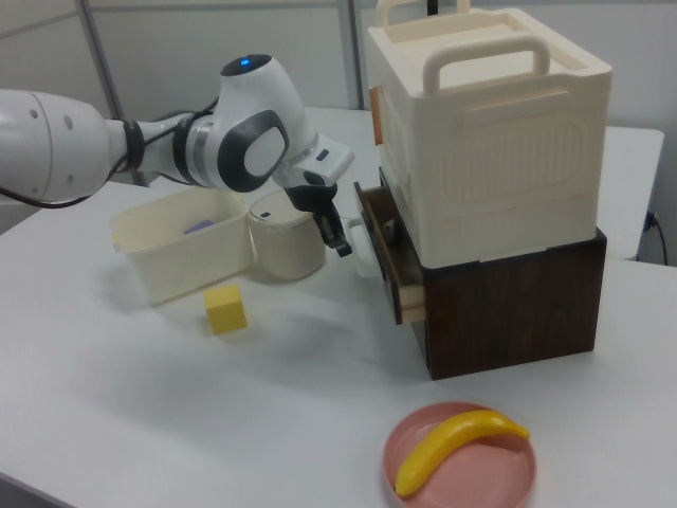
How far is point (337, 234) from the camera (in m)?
0.94
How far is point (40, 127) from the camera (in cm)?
59.2
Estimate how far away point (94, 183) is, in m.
0.65
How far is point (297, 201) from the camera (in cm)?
93.5
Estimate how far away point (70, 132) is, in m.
0.61
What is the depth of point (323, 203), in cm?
93.7
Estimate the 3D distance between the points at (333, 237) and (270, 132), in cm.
21.0
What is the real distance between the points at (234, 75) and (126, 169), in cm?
17.8
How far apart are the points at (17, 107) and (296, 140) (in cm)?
36.4
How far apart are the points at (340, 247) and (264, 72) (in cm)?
32.4
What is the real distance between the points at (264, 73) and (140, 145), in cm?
18.0
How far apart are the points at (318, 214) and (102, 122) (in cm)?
37.3
